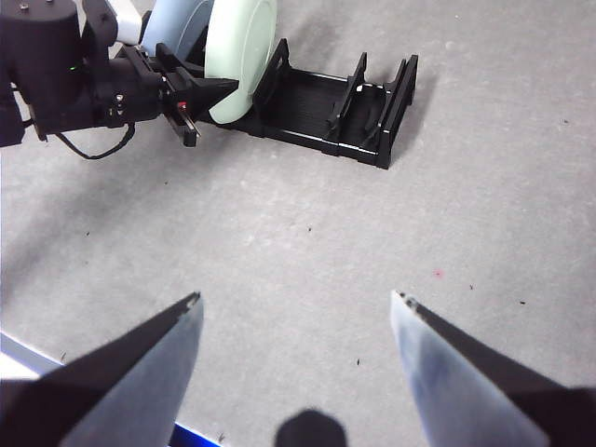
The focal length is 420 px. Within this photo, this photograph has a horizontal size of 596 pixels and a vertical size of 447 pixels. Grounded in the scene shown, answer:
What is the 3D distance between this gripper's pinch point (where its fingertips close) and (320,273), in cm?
36.6

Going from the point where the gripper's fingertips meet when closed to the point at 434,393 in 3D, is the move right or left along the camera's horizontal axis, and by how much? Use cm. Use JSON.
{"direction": "right", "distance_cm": 3.2}

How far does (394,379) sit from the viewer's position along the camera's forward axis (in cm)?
43.9

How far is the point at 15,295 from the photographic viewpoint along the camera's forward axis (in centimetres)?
54.4

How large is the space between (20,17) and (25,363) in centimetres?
39.1

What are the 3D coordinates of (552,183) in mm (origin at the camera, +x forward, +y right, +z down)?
(499, 292, -45)

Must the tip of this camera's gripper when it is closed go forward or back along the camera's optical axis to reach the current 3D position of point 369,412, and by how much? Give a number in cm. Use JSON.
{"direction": "forward", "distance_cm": 29.6}

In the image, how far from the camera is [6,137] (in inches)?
14.77

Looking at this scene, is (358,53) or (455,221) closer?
(455,221)

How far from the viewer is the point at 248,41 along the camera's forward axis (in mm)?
467

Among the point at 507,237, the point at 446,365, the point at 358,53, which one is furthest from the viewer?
the point at 358,53

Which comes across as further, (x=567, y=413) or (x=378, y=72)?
(x=378, y=72)

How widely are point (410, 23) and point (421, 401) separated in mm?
643

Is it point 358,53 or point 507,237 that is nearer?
point 507,237

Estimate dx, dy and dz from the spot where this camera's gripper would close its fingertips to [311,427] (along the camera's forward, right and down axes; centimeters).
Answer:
(27.9, 0.6, 17.6)

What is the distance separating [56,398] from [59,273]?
22.16 inches

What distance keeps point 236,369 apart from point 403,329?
1.256ft

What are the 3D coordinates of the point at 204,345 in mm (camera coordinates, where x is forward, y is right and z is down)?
(482, -116, 142)

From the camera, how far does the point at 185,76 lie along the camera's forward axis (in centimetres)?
43.5

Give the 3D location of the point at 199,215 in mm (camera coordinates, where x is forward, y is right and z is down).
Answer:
(553, -139, -9)

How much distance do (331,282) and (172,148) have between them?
30.5 centimetres

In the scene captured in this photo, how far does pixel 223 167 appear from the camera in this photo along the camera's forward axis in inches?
22.82

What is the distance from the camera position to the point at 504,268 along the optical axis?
468 millimetres

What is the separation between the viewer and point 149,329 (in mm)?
100

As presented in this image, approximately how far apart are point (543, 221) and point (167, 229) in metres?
0.459

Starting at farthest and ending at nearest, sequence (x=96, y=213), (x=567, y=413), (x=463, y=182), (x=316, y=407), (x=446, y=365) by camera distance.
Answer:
1. (x=96, y=213)
2. (x=463, y=182)
3. (x=316, y=407)
4. (x=446, y=365)
5. (x=567, y=413)

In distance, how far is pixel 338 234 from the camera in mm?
515
